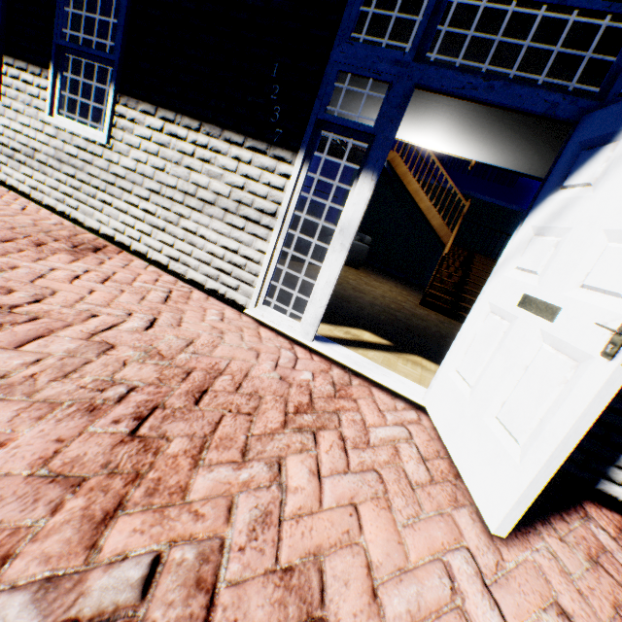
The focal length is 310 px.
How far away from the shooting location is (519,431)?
5.13ft

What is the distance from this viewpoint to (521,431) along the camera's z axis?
5.10 ft

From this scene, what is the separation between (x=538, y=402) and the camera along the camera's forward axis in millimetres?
1516

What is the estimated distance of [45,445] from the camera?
1.19 m

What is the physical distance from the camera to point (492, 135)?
5070mm

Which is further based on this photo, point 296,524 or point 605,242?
point 605,242

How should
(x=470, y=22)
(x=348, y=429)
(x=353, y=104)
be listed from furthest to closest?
(x=353, y=104)
(x=470, y=22)
(x=348, y=429)

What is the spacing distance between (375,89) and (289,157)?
3.49 m

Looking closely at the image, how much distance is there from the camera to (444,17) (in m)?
3.00

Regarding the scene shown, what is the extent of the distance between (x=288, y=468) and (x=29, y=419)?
3.69ft

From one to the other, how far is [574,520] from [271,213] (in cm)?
321

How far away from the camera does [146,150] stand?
326cm

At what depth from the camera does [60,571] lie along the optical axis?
34.8 inches

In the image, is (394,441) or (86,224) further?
(86,224)

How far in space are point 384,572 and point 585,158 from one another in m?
2.37

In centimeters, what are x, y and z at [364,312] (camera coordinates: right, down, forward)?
(82, 2, 474)

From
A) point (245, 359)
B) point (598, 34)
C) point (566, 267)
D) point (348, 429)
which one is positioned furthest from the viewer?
point (598, 34)

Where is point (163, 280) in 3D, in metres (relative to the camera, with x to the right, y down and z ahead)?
(-1.55, -0.32, 3.27)

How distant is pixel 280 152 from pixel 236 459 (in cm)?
245

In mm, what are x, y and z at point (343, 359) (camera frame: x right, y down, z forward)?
(294, 434, 2807)

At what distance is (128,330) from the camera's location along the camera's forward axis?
2129mm

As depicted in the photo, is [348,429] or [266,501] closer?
[266,501]

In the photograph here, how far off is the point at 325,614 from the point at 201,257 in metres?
2.93
